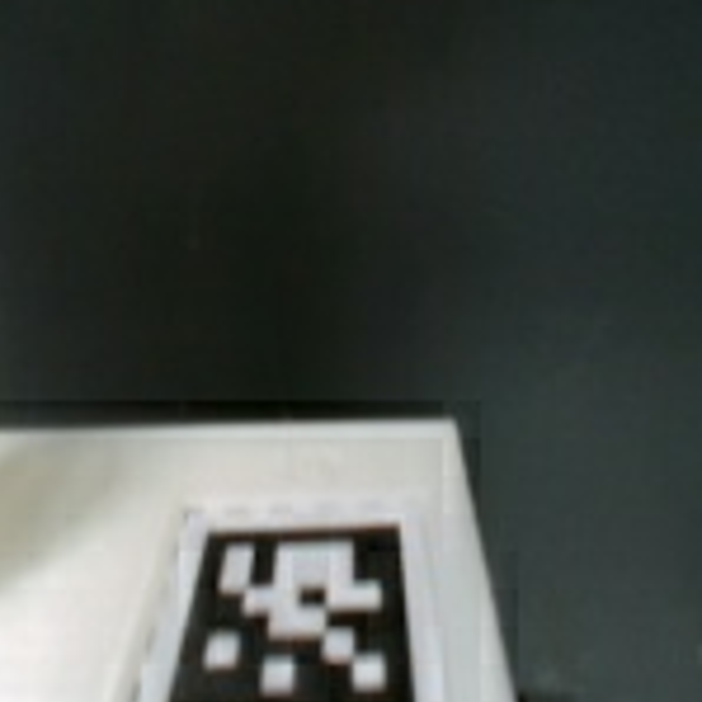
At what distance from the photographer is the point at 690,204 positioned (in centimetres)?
12.8

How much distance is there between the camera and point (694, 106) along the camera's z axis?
125 mm

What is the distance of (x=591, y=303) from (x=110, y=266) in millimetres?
88

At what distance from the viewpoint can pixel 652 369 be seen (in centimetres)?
13.5

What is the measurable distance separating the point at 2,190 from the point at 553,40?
9.8 cm

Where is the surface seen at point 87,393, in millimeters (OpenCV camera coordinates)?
(-50, 5, 143)

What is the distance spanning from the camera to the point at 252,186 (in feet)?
0.44

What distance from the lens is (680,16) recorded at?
0.401ft

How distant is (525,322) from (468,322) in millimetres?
10

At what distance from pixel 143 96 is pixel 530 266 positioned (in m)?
0.07

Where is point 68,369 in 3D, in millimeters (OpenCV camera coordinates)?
(-53, 2, 143)

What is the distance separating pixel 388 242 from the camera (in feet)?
0.44

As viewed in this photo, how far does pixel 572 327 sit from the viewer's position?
5.29 inches

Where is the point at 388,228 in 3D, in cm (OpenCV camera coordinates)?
(0.7, -1.2, 13.3)

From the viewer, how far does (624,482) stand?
0.14 m

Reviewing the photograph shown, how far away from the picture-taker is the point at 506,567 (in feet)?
0.48

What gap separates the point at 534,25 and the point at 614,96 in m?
0.02

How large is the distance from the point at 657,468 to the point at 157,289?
95mm
